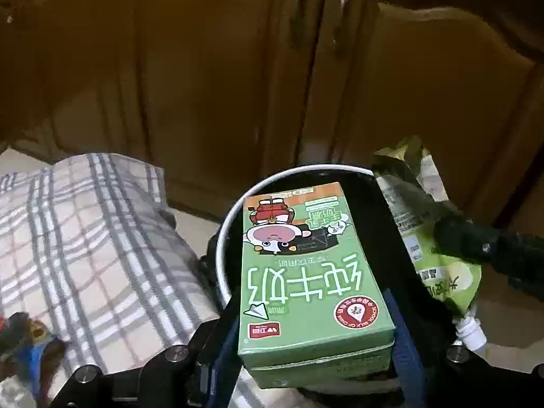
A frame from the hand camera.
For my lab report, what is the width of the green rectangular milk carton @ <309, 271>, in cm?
4.3 cm

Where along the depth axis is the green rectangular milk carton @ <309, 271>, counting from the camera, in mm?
106 mm

